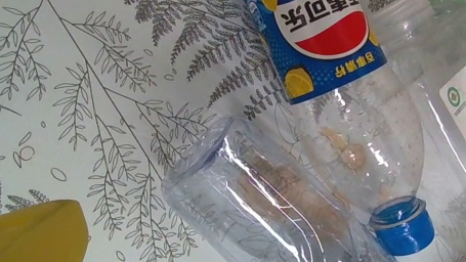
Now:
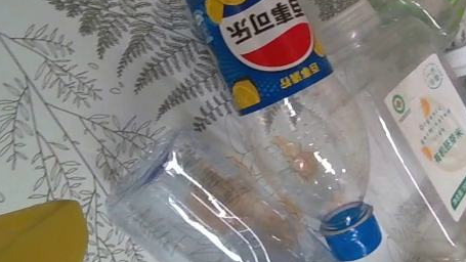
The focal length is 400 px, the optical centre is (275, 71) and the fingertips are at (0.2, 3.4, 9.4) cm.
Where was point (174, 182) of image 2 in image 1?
[227, 168]
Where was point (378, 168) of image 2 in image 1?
[430, 162]
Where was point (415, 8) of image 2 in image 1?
out of view
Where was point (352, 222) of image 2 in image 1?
[404, 217]
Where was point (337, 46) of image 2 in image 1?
[388, 37]
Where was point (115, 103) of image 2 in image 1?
[168, 90]
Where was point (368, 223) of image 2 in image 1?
[420, 218]
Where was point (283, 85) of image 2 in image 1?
[337, 74]
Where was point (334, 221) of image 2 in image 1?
[385, 214]
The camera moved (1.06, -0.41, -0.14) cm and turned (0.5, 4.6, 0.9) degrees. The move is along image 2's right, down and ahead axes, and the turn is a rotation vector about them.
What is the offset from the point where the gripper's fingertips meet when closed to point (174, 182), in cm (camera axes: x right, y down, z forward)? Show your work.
In image 1: (227, 168)
Lens distortion: small
With the camera's turn undone = (227, 168) rotated by (-0.5, -4.6, -0.9) degrees = (195, 174)
Shift in x = 195 - 174 = 21 px
Pixels from centre = 195 - 275 = -80 px
Depth = (focal length · move right - pixels from centre · move ahead) / shift = (400 · 1.06 - (-80) · (-0.14)) / 21 = (424 - 11.2) / 21 = 412.8 / 21 = 19.7 cm
Right of the camera = (x - centre x) · depth / focal length = (174 - 275) · 19.7 / 400 = -5.0 cm
Down from the camera = (y - centre y) · depth / focal length = (182 - 71) · 19.7 / 400 = 5.5 cm
Offset = (right, down, depth) - fingertips = (-5.0, 5.5, 19.7) - (0.2, 3.4, 9.4) = (-5.2, 2.1, 10.3) cm
Would closing now pinch that exact spot? no
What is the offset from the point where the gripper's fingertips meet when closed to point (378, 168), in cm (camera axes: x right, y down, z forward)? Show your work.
In image 1: (430, 162)
Lens distortion: small
With the camera's turn undone = (430, 162) rotated by (-0.5, -4.6, -0.9) degrees = (396, 161)
Shift in x = 396 - 378 = 18 px
Pixels from centre = 396 - 275 = 121 px
Depth = (focal length · move right - pixels from centre · move ahead) / shift = (400 · 1.06 - 121 · (-0.14)) / 18 = (424 - (-16.94)) / 18 = 440.94 / 18 = 24.5 cm
Right of the camera = (x - centre x) · depth / focal length = (378 - 275) · 24.5 / 400 = 6.3 cm
Down from the camera = (y - centre y) · depth / focal length = (168 - 71) · 24.5 / 400 = 5.9 cm
Offset = (right, down, depth) - fingertips = (6.3, 5.9, 24.5) - (0.2, 3.4, 9.4) = (6.1, 2.5, 15.1) cm
Would closing now pinch that exact spot? no
